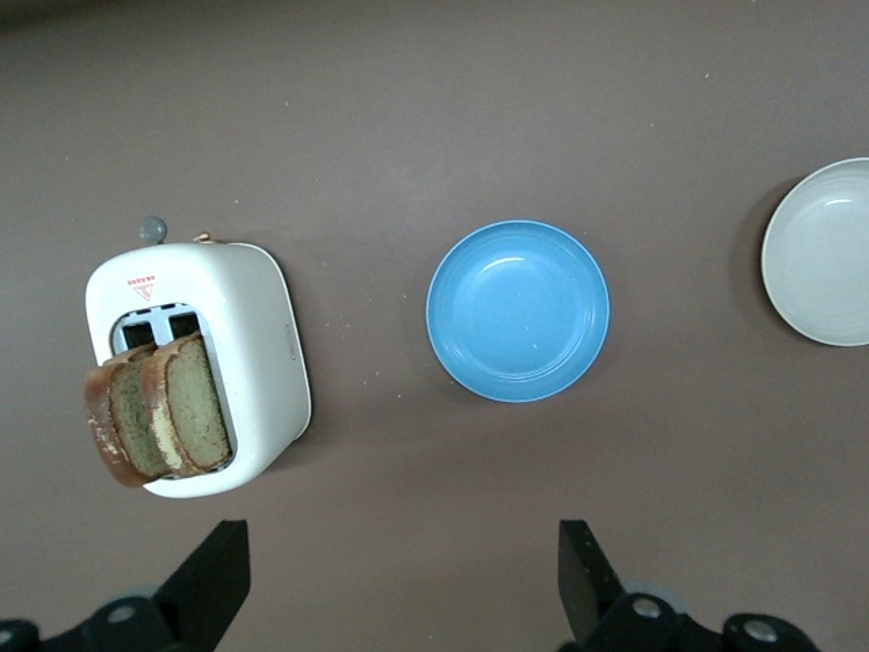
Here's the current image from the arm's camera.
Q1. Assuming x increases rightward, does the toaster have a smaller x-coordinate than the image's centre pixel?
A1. yes

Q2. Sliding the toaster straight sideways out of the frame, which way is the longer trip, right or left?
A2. right

